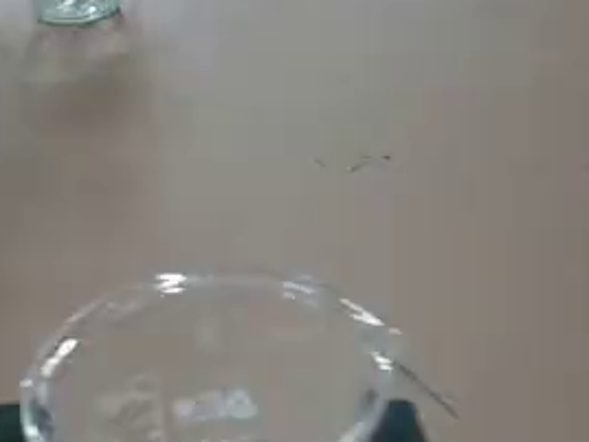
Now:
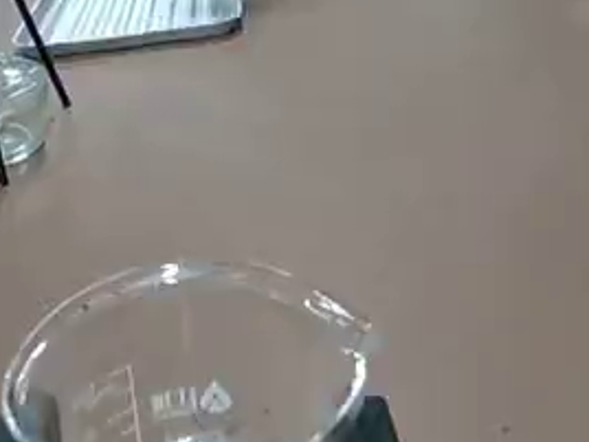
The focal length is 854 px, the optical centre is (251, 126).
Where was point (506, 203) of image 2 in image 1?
[560, 42]
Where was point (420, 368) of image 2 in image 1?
[509, 134]
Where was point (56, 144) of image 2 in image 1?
[126, 14]
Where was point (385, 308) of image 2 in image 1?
[468, 102]
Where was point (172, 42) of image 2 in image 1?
out of view
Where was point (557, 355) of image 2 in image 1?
out of view
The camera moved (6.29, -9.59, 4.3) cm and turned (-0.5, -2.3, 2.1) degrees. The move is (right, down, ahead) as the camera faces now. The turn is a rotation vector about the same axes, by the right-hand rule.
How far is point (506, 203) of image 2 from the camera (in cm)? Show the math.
Same point in image 1: (560, 42)
Lens distortion: small
Without the rotation = (560, 42) rotated by (0.5, 2.3, -2.1) degrees = (596, 21)
Shift in y = 21 - 203 = -182 px
Pixels from centre = 21 - 126 = -105 px
Depth = (focal length * move down - pixels from centre * move ahead) / shift = (854 * (-9.59) - (-105) * 4.3) / (-182) = (-8189.86 - (-451.5)) / (-182) = -7738.36 / (-182) = 42.5 cm
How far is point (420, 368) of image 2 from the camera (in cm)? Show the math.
Same point in image 1: (509, 134)
Lens distortion: small
Without the rotation = (509, 134) rotated by (0.5, 2.3, -2.1) degrees = (547, 116)
Shift in y = 116 - 368 = -252 px
Pixels from centre = 116 - 126 = -10 px
Depth = (focal length * move down - pixels from centre * move ahead) / shift = (854 * (-9.59) - (-10) * 4.3) / (-252) = (-8189.86 - (-43)) / (-252) = -8146.86 / (-252) = 32.3 cm
